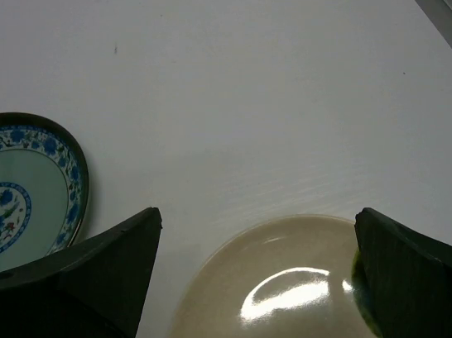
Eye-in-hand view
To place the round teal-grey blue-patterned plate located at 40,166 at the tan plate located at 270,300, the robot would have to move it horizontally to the right in the image.
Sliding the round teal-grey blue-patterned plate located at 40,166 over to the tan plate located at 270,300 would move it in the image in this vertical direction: down.
